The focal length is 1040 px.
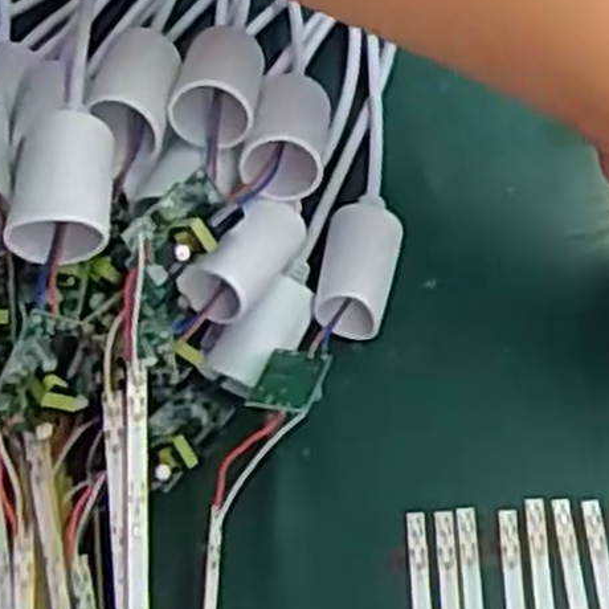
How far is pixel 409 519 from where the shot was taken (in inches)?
14.21

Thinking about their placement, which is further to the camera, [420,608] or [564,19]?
[420,608]

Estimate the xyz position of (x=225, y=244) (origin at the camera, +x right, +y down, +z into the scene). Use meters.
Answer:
(-0.026, -0.020, 0.344)

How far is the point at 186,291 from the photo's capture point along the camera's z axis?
35.9cm

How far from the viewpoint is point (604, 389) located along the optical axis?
0.374m

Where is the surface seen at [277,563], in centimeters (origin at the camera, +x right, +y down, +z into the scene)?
(-0.9, 8.8, 35.9)

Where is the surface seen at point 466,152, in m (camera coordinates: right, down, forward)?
(0.067, -0.062, 0.421)

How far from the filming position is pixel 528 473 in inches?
14.31

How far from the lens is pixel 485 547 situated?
0.354 meters

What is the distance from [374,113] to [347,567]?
18.3cm

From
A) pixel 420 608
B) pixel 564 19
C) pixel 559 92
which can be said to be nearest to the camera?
pixel 564 19

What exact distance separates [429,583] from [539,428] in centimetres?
6.7

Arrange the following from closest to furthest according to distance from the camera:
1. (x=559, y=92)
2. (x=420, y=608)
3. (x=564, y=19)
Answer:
(x=564, y=19) → (x=559, y=92) → (x=420, y=608)

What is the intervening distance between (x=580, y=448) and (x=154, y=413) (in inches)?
5.89

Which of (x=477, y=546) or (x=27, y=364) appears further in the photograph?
(x=477, y=546)

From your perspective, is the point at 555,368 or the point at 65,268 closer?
the point at 65,268

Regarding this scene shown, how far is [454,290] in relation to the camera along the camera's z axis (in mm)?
397

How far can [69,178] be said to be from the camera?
317mm

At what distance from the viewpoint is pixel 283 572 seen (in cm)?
35.8

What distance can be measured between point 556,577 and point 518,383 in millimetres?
70

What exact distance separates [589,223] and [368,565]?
157 millimetres

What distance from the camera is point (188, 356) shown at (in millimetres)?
360

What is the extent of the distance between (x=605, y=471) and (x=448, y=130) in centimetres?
15.2
